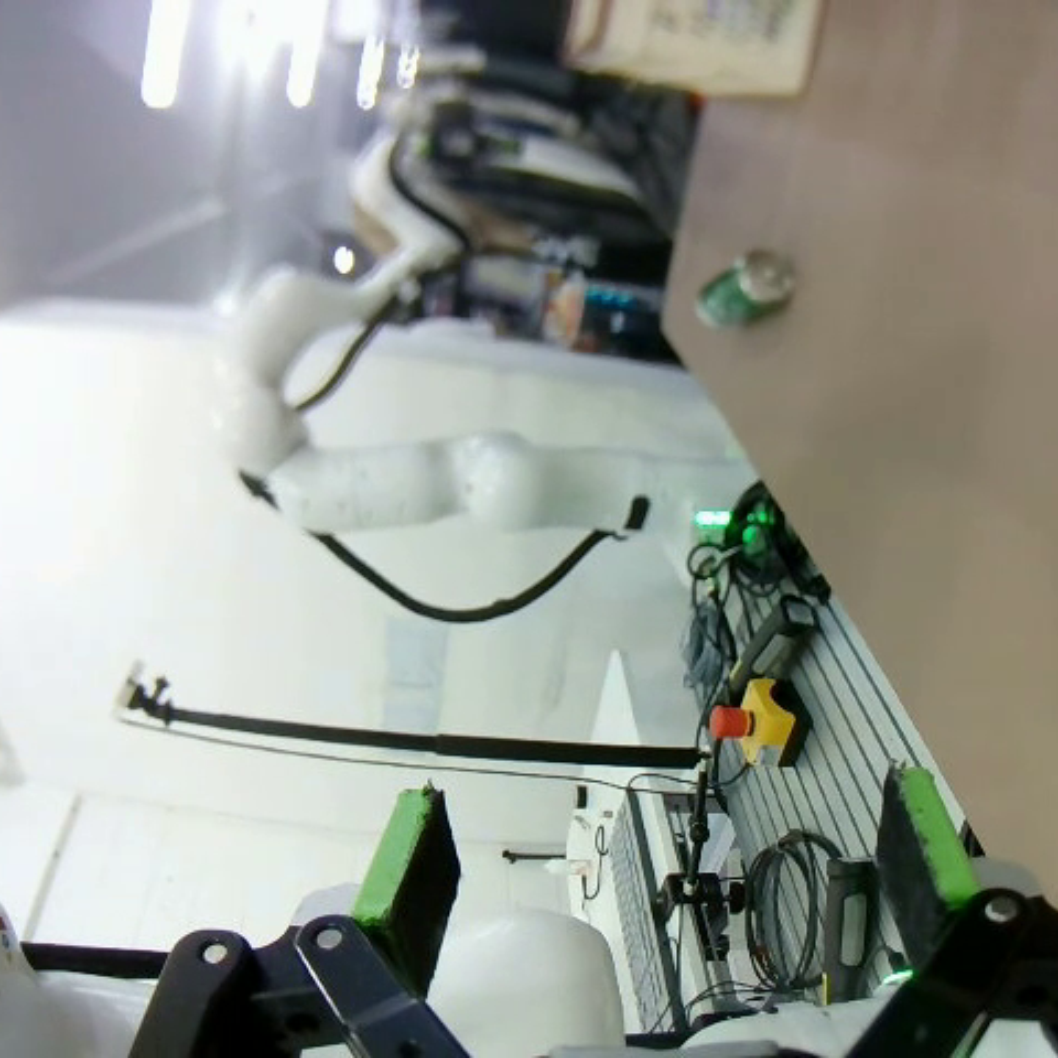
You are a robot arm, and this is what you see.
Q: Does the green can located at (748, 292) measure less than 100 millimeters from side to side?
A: yes
